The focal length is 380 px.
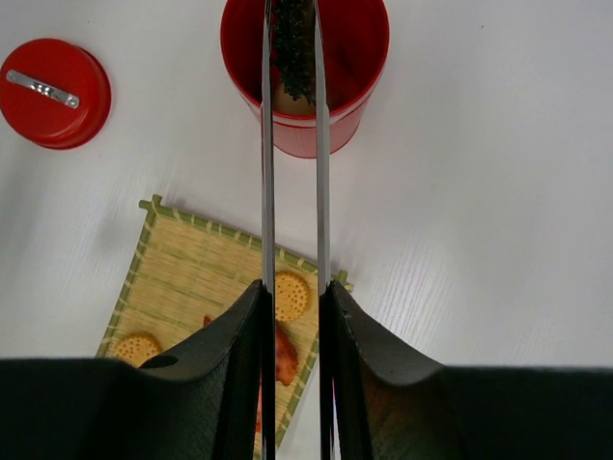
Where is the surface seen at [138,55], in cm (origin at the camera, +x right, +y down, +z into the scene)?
(-17.4, -18.1, 39.0)

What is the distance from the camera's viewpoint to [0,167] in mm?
397

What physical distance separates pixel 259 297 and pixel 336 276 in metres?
0.27

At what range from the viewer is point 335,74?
1.190 ft

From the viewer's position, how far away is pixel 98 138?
39.3 cm

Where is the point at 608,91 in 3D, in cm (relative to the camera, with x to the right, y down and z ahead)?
(30.2, -13.8, 37.5)

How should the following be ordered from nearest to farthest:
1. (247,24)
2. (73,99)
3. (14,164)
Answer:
(247,24)
(73,99)
(14,164)

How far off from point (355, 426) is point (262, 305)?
55mm

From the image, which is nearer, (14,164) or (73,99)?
(73,99)

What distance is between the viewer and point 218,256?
38.5 cm

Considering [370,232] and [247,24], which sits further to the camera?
[370,232]

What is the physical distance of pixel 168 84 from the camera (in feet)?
1.28

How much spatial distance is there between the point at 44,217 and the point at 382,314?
370mm

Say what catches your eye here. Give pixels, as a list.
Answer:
- lunch box (354, 104)

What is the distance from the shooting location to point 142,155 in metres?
0.39

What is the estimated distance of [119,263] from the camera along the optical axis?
1.297 ft

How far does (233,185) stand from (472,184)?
0.24 m

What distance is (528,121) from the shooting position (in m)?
0.38
